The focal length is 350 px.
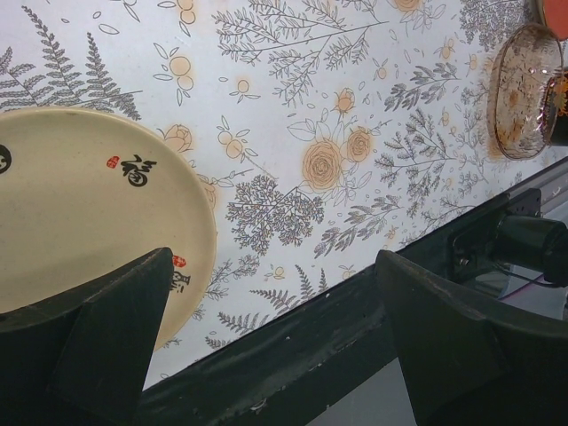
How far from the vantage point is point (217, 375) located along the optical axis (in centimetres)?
26.6

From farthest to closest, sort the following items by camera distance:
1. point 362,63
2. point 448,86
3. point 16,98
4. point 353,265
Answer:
1. point 448,86
2. point 353,265
3. point 362,63
4. point 16,98

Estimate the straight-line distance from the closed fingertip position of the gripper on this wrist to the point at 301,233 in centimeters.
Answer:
13.3

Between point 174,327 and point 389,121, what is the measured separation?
0.797 feet

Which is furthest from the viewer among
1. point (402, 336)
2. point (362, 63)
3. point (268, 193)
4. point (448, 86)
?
point (448, 86)

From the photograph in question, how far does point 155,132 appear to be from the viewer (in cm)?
21.0

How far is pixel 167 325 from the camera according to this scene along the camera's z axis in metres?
0.22

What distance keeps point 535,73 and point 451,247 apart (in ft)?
0.79

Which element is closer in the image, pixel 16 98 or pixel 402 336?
pixel 402 336

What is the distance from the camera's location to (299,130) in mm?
262

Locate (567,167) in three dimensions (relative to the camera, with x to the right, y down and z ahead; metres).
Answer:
(0.441, -0.074, 0.522)

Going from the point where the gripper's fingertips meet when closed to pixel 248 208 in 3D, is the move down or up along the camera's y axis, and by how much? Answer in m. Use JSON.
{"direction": "up", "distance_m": 0.024}

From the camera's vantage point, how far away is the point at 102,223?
7.96 inches

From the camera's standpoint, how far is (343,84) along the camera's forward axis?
0.28 meters

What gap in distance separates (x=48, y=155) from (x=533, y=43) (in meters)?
0.51

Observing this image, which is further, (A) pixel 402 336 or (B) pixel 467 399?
(A) pixel 402 336

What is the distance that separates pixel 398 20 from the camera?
293mm

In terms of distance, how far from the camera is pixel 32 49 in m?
0.17

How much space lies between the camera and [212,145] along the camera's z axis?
229mm

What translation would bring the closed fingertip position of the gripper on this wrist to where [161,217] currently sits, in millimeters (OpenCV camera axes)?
(-72, -17, 70)

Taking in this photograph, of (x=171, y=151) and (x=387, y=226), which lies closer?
(x=171, y=151)

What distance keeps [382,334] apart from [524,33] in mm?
370

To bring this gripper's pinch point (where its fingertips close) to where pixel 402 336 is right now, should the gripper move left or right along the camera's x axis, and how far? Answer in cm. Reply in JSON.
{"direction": "right", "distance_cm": 4.5}

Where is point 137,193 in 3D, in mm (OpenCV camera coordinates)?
(-84, -14, 208)

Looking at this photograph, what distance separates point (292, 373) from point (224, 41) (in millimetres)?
267

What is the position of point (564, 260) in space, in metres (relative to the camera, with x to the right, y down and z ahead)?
(0.296, 0.045, 0.353)

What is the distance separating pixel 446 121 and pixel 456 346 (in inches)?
12.65
